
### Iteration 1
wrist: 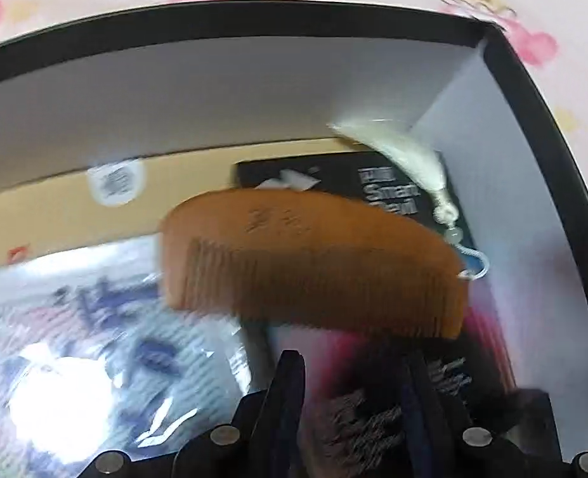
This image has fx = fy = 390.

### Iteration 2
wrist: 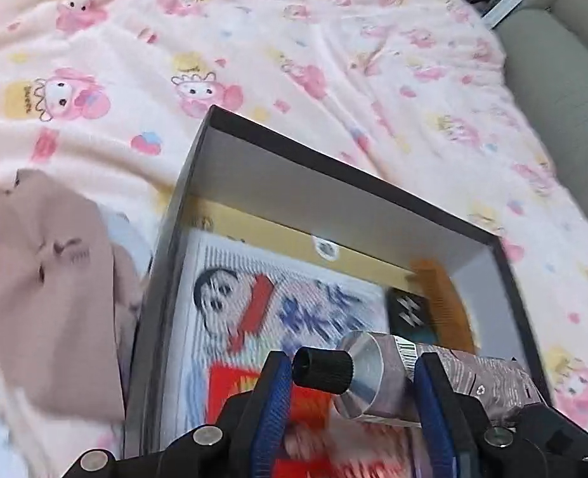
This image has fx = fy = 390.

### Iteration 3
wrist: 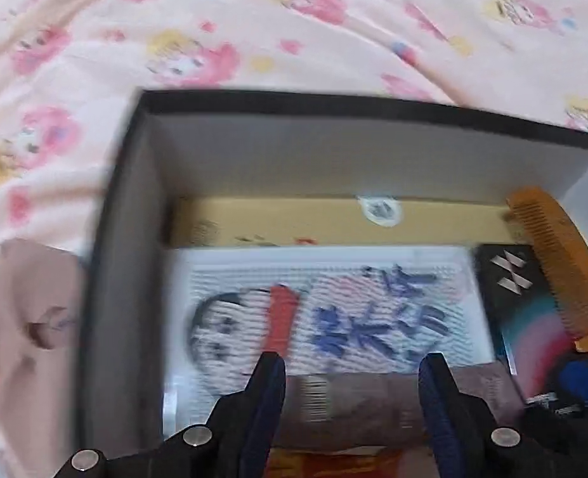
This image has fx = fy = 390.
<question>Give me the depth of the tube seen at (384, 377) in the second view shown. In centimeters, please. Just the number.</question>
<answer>11.6</answer>
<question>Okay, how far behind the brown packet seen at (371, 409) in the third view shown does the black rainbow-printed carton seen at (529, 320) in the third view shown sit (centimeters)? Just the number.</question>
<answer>4.4</answer>
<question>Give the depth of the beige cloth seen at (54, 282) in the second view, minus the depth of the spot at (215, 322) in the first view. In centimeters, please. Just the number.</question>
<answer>6.4</answer>
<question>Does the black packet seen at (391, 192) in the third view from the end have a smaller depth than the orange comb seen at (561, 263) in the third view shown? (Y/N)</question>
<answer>Y</answer>
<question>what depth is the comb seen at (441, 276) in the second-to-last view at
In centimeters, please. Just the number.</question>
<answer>35.3</answer>
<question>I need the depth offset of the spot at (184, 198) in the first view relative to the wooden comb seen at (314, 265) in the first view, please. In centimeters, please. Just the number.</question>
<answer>4.2</answer>
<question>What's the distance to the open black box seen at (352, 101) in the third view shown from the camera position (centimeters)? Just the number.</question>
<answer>17.9</answer>
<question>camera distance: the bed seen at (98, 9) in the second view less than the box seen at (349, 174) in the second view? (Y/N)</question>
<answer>N</answer>
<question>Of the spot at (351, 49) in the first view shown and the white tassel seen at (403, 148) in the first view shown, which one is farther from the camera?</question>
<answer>white tassel seen at (403, 148) in the first view shown</answer>
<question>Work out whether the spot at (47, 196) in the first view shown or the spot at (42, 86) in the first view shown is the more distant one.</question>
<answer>spot at (47, 196) in the first view shown</answer>
